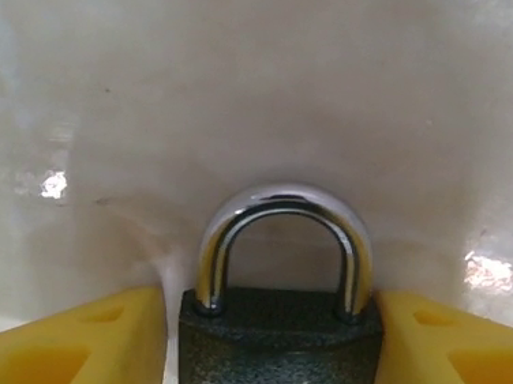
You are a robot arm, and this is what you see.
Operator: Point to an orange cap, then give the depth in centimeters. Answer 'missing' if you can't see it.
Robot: missing
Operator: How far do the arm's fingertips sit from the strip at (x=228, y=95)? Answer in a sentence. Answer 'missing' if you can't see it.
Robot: missing
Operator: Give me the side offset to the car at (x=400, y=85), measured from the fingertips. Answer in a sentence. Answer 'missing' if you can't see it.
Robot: missing
Operator: Can the camera see the shackle right now?
Robot: yes
